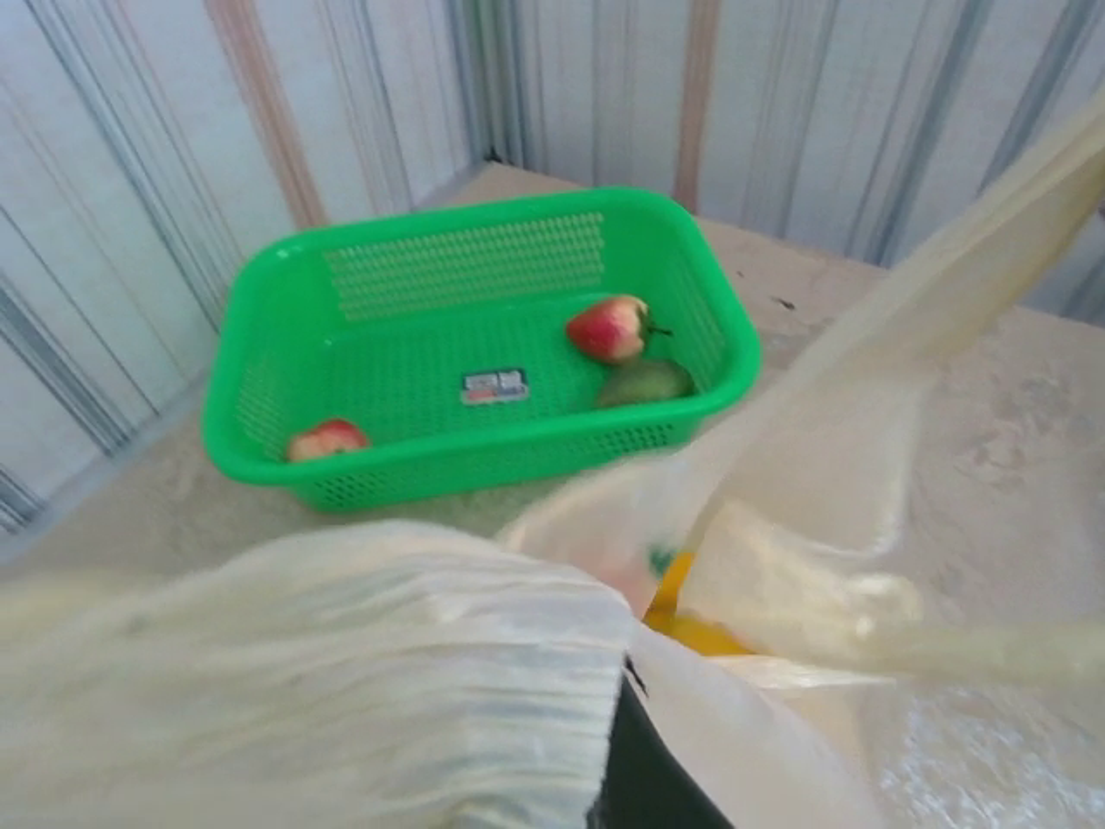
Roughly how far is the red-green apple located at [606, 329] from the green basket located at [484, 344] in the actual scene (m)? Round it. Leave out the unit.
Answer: 0.12
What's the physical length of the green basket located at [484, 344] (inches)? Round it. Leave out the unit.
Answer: 15
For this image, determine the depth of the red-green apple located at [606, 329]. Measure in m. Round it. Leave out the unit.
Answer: 0.54
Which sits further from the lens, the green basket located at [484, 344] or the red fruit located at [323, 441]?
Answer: green basket
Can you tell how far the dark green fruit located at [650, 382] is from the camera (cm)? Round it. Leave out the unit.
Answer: 48
